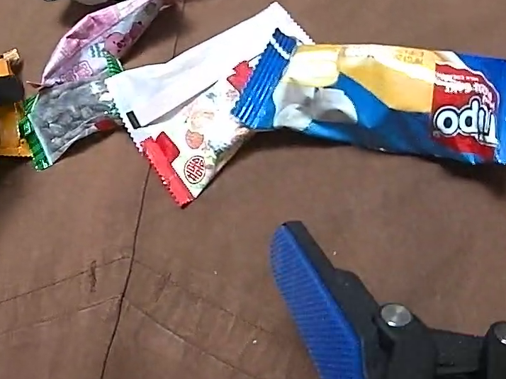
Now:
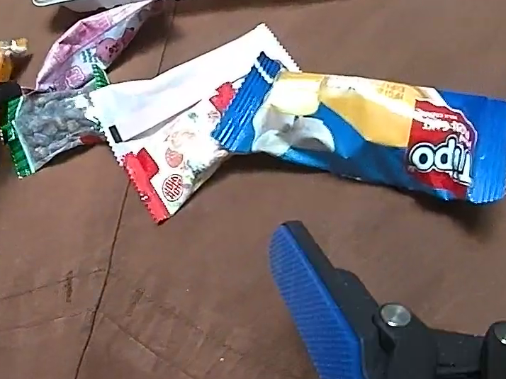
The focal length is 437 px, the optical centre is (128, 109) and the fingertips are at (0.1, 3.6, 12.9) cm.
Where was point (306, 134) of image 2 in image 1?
[327, 106]
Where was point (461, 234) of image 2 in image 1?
[490, 198]
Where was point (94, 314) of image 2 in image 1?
[120, 302]
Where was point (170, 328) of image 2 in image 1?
[198, 312]
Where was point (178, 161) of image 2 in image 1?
[198, 142]
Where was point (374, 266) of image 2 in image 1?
[402, 237]
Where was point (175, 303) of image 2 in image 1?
[202, 286]
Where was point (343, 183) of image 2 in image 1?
[368, 154]
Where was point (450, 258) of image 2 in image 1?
[479, 223]
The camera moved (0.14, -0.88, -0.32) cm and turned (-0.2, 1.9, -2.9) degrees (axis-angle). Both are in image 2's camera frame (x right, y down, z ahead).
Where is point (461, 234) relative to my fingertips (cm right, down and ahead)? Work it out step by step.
Same point in image 1: (490, 198)
Lens distortion: too large to triangulate
Estimated depth ≈ 13.6 cm
Right of the camera ≈ 13.8 cm
Down from the camera ≈ 5.2 cm
From the fingertips = (right, down, depth) - fingertips = (13.8, 5.2, 13.6) - (0.1, 3.6, 12.9) = (13.7, 1.6, 0.7) cm
Between the fingers? no
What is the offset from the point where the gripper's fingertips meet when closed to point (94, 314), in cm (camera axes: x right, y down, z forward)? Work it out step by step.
Same point in image 1: (120, 302)
Lens distortion: too large to triangulate
Estimated depth ≈ 18.6 cm
Right of the camera ≈ -1.6 cm
Down from the camera ≈ 9.5 cm
From the fingertips = (right, down, depth) - fingertips = (-1.6, 9.5, 18.6) - (0.1, 3.6, 12.9) = (-1.7, 5.9, 5.7) cm
Between the fingers? no
